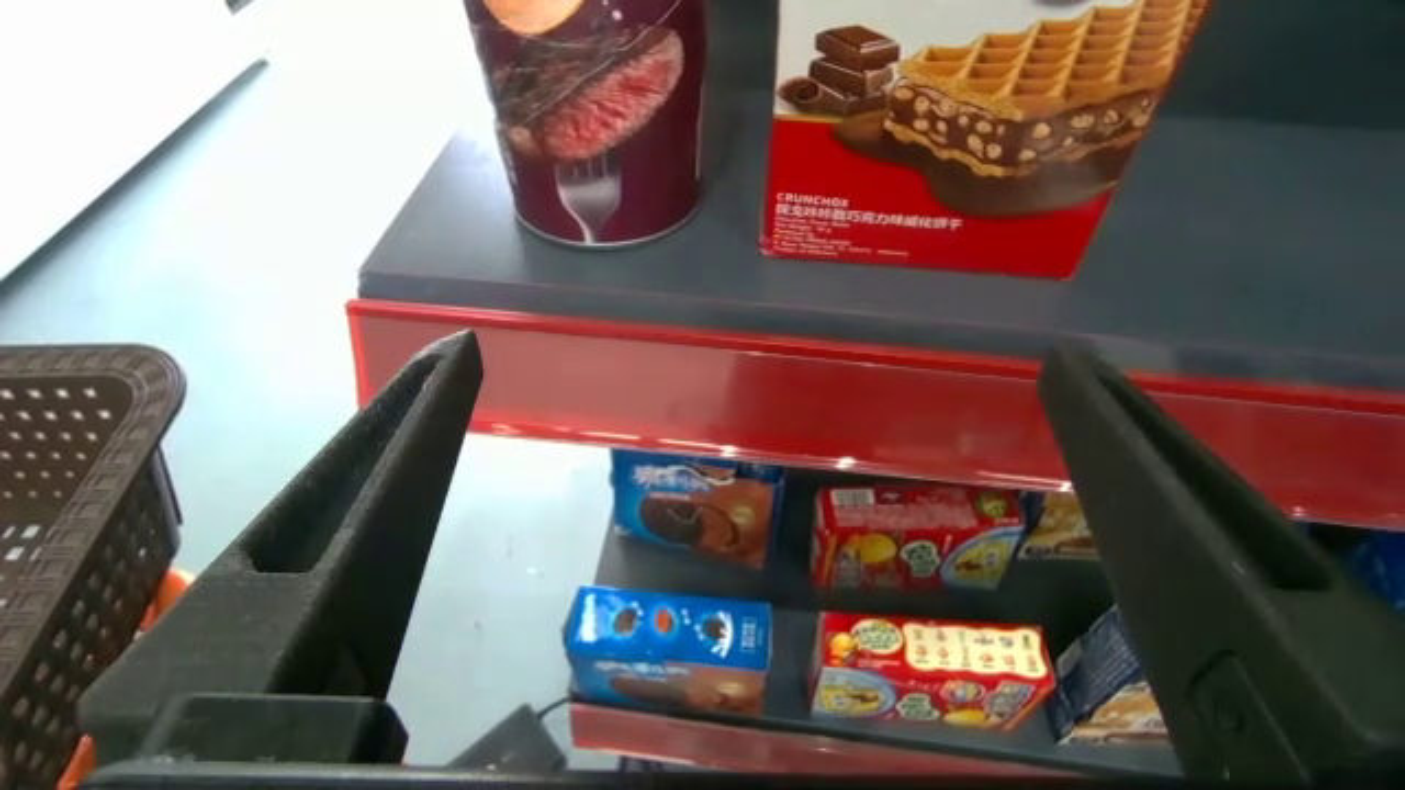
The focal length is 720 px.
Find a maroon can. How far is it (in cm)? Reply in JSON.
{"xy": [593, 62], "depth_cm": 19.3}
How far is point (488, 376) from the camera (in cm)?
22.6
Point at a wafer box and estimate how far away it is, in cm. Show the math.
Location: (969, 106)
Endpoints: (776, 111), (1139, 140)
Size in pixels = sqrt((1139 - 776)**2 + (140 - 111)**2) = 364 px
True size ~ 9.5 cm
Depth = focal length * true size / size in pixels = 720 * 9.5 / 364 = 18.8 cm
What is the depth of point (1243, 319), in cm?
21.1
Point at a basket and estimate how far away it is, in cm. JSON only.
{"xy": [91, 396], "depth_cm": 28.3}
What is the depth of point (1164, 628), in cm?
9.1
